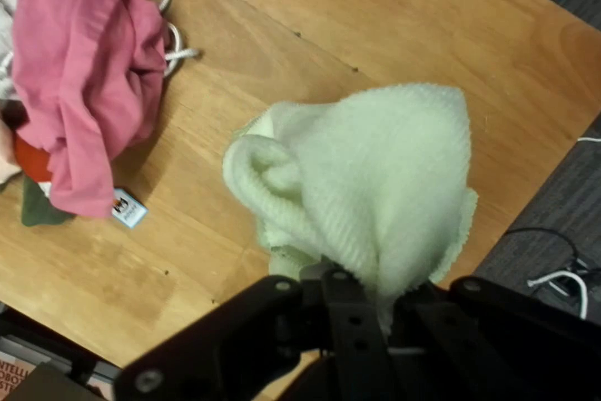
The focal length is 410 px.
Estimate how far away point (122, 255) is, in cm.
49.1
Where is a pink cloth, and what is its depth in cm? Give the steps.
Position in the image: (88, 43)
Edge pixels: (25, 107), (157, 109)
Span in the image = √((157 - 25)² + (109 - 107)²) = 132 px
True span ≈ 12.0 cm
Depth = focal length × true span / span in the image = 410 × 12.0 / 132 = 37.3 cm
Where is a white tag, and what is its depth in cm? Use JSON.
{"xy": [128, 209], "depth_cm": 47.4}
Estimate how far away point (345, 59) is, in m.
0.42
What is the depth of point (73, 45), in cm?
35.2
